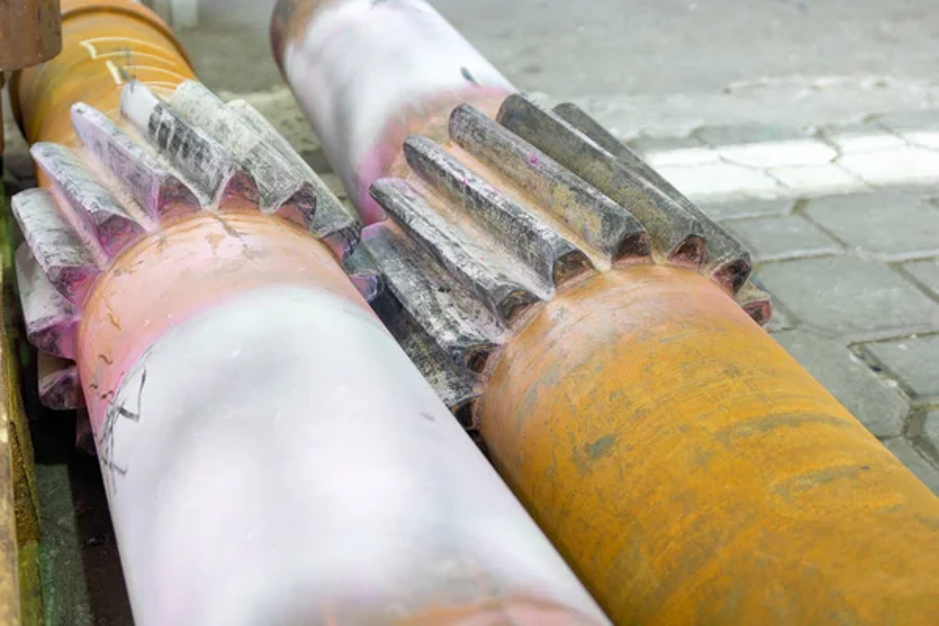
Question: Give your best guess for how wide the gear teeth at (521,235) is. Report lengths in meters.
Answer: I'd estimate 0.294 m.

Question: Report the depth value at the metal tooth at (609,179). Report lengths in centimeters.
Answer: 139.2 cm, roughly.

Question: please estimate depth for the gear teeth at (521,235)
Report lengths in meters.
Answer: The camera is 1.312 m from the gear teeth at (521,235).

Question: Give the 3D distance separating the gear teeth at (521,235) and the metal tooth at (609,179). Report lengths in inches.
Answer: 5.1 in or so.

